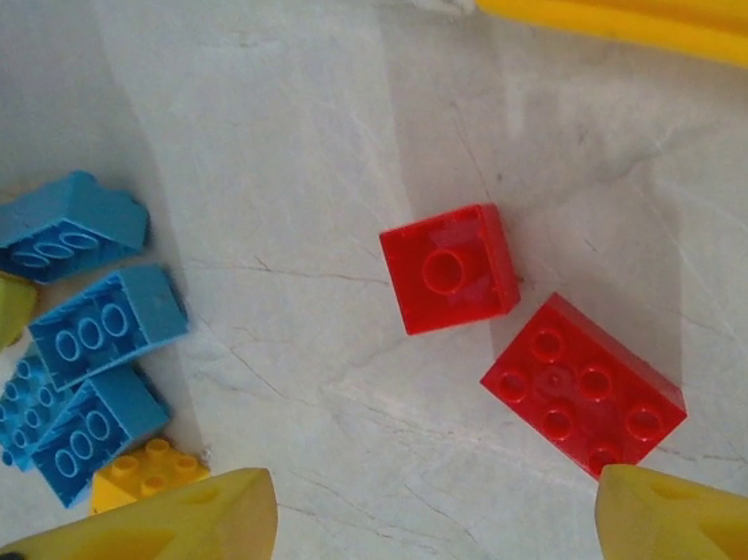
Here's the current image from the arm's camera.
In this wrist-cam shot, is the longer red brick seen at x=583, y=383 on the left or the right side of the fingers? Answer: Right
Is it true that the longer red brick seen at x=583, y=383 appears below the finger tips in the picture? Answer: No
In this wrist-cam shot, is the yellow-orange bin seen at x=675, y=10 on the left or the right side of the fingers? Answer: Right
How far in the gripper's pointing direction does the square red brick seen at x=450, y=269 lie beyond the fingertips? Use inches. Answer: Roughly 2.8 inches
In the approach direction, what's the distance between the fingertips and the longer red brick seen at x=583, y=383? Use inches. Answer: Roughly 2.0 inches
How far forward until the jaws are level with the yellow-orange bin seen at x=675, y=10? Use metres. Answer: Roughly 0.058 metres
